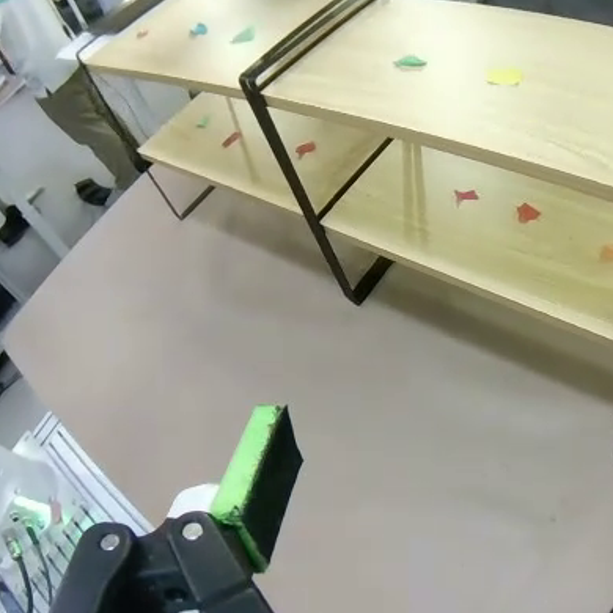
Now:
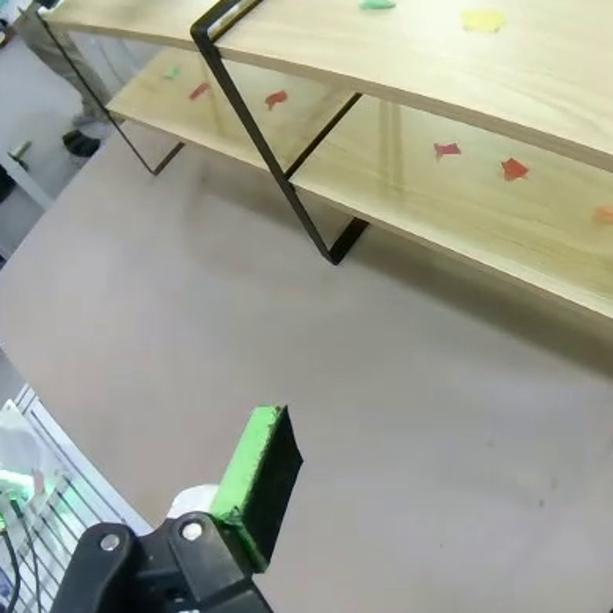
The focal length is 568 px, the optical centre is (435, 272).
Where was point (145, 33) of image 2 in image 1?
[189, 80]
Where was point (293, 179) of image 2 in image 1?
[323, 221]
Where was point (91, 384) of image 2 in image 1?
[118, 414]
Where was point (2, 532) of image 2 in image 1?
[17, 557]
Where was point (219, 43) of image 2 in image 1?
[265, 92]
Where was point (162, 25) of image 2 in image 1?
[206, 74]
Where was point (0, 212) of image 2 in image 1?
[12, 255]
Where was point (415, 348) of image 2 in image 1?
[435, 381]
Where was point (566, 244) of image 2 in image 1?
[577, 278]
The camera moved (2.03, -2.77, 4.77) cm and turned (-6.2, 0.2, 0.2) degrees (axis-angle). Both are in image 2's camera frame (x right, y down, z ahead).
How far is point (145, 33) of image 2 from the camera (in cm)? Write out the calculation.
Match in image 1: (189, 80)
Lens distortion: too large to triangulate
Depth ≈ 47.2 cm
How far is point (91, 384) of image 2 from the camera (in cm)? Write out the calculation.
Match in image 1: (118, 414)
Lens distortion: too large to triangulate
Depth ≈ 67.9 cm
